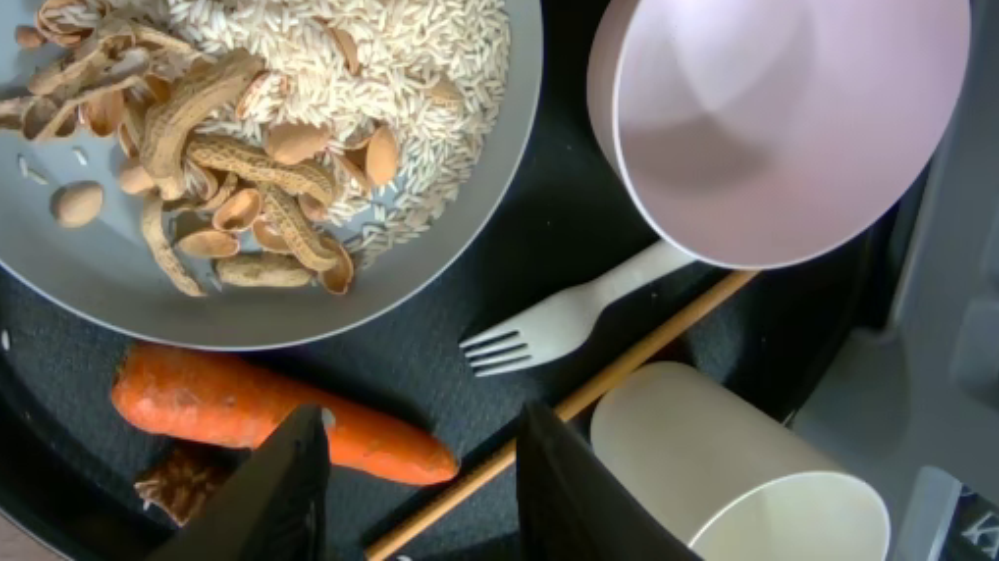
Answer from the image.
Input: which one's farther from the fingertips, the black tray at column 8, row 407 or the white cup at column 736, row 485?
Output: The black tray.
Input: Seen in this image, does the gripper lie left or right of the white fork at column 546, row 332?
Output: Left.
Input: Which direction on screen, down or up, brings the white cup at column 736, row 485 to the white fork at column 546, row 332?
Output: Up.
